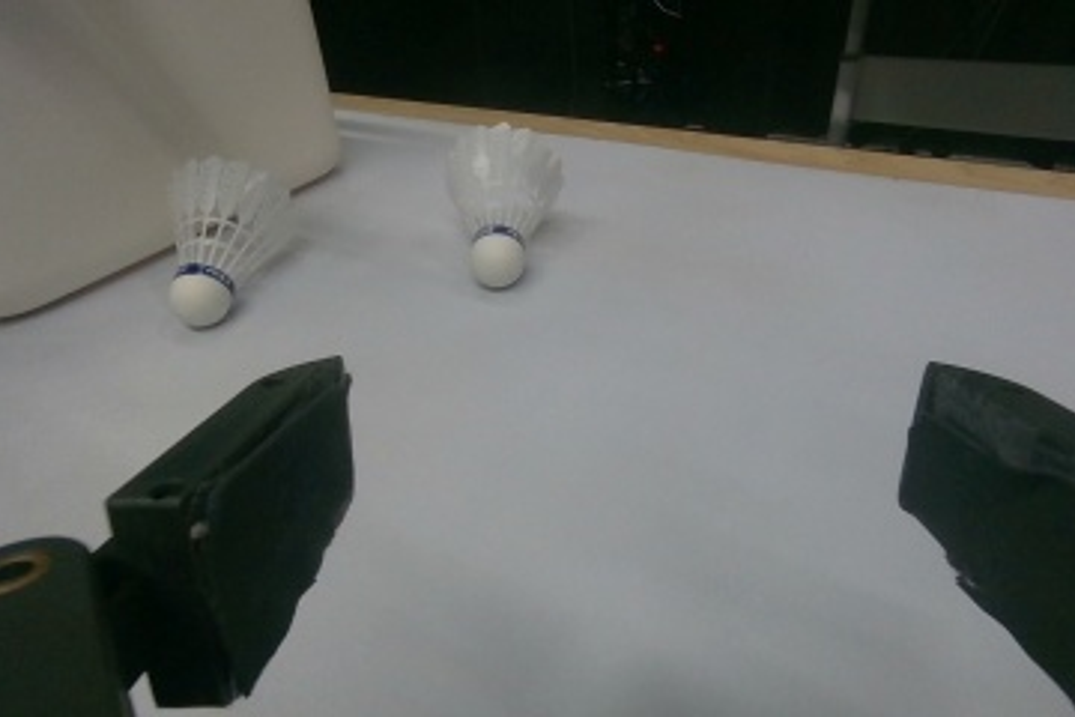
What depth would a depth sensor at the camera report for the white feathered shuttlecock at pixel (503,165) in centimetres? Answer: approx. 32.2 cm
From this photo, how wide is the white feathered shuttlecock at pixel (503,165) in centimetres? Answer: approx. 5.2 cm
